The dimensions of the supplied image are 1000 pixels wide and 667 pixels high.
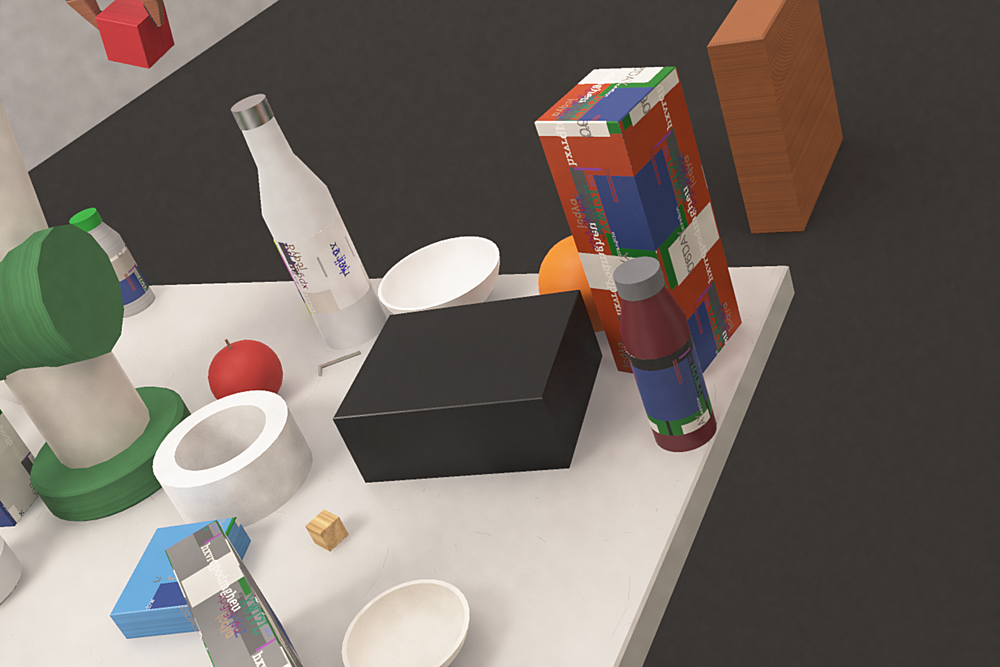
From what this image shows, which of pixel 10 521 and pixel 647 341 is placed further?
pixel 10 521

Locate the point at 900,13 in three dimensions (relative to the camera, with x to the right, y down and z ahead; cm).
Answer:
(100.7, -80.5, 289.2)

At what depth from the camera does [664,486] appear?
0.749 m

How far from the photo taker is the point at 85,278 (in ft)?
2.928

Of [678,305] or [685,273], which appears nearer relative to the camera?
[678,305]

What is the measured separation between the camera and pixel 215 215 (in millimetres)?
3278

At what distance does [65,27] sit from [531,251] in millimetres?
2676

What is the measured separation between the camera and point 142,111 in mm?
4404

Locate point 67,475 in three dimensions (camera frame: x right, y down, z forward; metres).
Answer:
(-0.352, 0.116, 0.937)

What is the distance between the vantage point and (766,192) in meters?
2.192

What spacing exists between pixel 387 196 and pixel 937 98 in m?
1.347

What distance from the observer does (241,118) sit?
0.926 m

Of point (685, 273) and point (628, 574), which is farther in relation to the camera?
point (685, 273)

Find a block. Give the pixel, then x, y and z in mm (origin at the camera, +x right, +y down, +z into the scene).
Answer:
(326, 530), at (-120, 137, 799)

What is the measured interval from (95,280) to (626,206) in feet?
1.410

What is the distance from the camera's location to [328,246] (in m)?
0.978

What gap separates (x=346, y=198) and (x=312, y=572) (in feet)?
7.714

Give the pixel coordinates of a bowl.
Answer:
[442,276]

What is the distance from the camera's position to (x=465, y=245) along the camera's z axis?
1.049 metres
